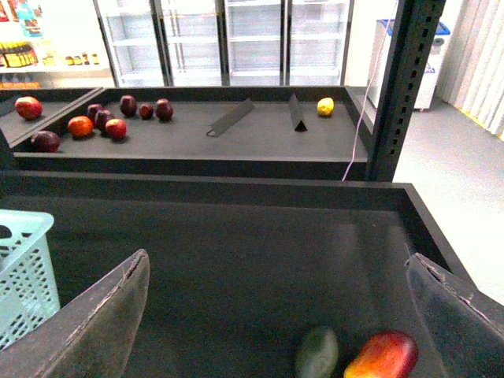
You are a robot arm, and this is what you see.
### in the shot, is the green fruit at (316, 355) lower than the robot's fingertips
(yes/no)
Yes.

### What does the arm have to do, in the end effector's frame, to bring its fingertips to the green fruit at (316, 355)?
Right by 8.2 centimeters, down by 34.4 centimeters and forward by 18.6 centimeters.

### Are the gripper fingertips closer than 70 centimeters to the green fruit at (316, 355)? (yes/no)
Yes.

